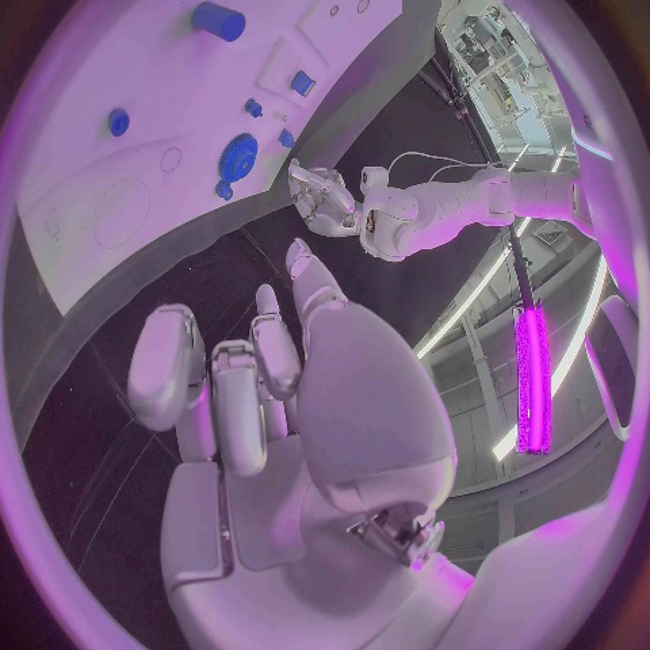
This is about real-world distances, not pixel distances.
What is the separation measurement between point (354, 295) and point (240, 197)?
927mm

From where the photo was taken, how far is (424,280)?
1105 millimetres

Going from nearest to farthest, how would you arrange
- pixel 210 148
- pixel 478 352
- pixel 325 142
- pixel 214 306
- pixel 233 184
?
pixel 210 148, pixel 233 184, pixel 325 142, pixel 214 306, pixel 478 352

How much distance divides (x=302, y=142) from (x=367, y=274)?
85.4 centimetres

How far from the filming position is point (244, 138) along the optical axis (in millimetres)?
173

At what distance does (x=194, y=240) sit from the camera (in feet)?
0.85

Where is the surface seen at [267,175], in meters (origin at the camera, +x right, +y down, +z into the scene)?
(-0.102, -0.240, 0.311)

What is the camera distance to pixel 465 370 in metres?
2.31

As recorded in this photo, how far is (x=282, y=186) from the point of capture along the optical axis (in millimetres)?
418

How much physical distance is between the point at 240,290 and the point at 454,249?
53.52 inches

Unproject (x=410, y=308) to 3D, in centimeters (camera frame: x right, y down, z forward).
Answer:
(64.6, -9.5, 118.1)

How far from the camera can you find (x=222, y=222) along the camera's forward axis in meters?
0.31

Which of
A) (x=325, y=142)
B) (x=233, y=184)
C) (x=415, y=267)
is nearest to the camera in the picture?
(x=233, y=184)

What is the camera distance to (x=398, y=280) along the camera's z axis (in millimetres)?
1110

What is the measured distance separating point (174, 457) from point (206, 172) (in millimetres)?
697

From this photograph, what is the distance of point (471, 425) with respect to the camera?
204.7cm

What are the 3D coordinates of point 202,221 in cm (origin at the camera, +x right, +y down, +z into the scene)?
(-18.8, -13.5, 24.4)

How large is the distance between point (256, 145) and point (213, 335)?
0.71 m

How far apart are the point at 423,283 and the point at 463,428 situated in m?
2.41

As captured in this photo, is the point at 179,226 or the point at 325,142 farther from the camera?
the point at 325,142

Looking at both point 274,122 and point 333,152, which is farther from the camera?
point 333,152

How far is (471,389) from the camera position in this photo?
7.252 feet
